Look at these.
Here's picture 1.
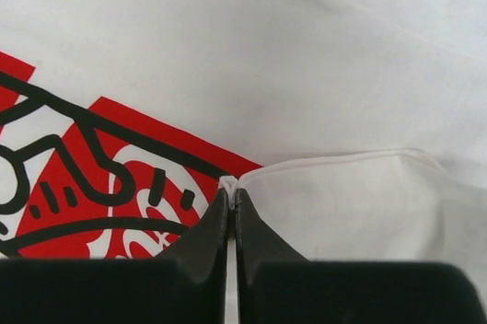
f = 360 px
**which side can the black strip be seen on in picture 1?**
Left.

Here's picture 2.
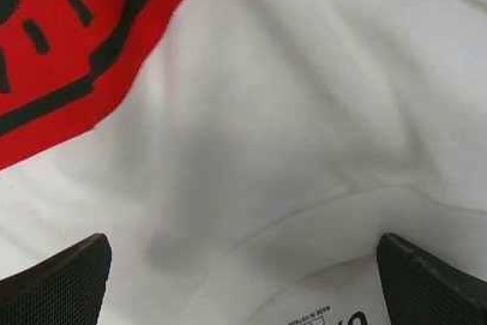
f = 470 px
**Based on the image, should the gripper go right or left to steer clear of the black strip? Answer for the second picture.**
Right.

